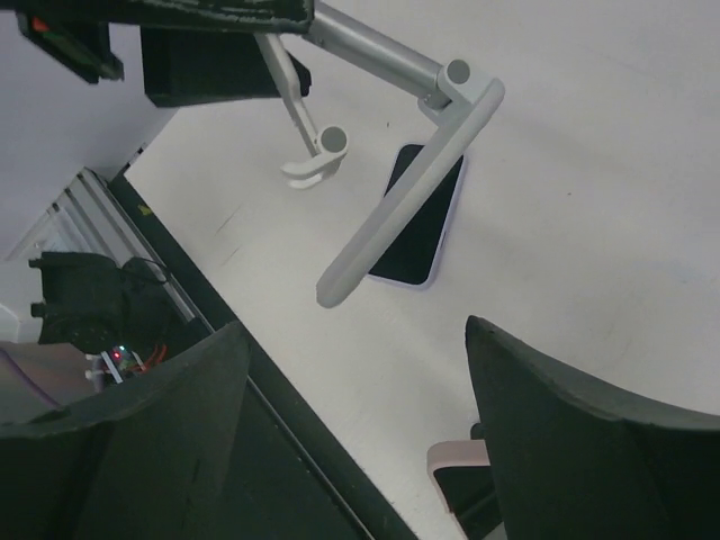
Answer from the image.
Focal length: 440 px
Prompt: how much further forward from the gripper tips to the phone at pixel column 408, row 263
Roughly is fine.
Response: About 20 cm along the axis.

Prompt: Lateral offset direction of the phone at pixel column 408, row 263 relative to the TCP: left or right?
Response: Right, that's it.

